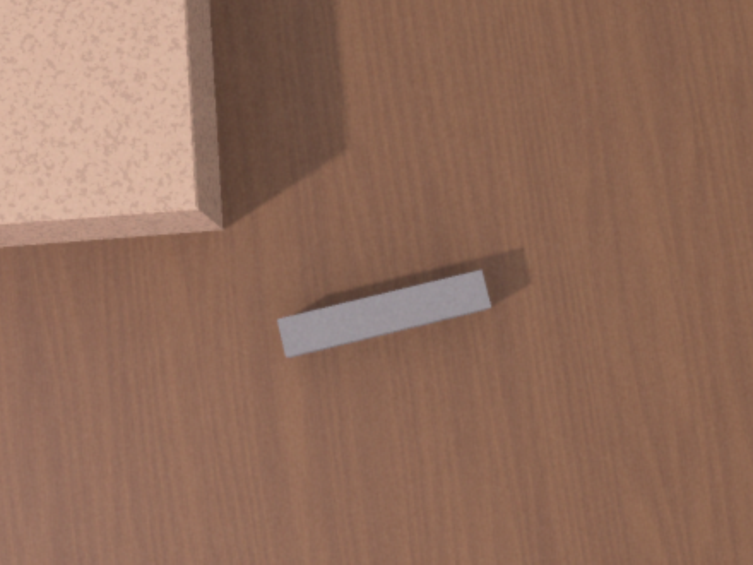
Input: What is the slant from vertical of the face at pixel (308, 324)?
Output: 90 degrees
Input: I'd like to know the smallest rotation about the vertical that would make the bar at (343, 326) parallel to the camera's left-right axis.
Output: 14 degrees
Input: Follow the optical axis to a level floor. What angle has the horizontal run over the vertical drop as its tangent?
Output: 5 degrees
